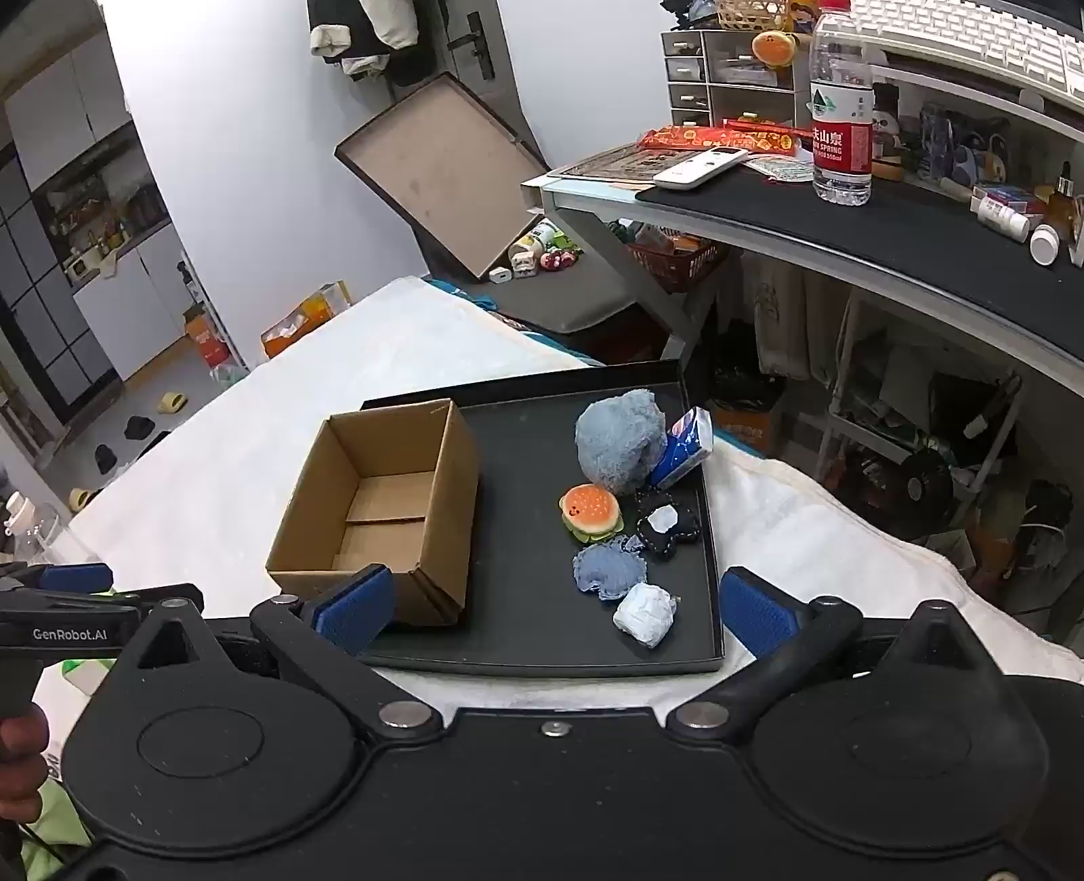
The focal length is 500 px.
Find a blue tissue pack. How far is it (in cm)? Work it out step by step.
Pixel: (685, 448)
Edge pixels: (666, 489), (706, 410)
Apparent size = √((706 - 666)² + (489 - 410)²) = 89 px
True size ≈ 8.3 cm
Distance = focal length × true size / apparent size = 500 × 8.3 / 89 = 46.6 cm
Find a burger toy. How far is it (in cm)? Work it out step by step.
Pixel: (590, 512)
Edge pixels: (563, 520), (618, 504)
Apparent size = √((618 - 563)² + (520 - 504)²) = 57 px
True size ≈ 5.2 cm
Distance = focal length × true size / apparent size = 500 × 5.2 / 57 = 45.6 cm
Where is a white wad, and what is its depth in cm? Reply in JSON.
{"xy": [644, 614], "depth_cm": 37.1}
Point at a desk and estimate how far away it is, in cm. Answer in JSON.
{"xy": [847, 217], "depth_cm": 36.4}
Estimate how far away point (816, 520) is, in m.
0.407
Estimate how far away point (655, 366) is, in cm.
57.2
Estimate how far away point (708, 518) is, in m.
0.414
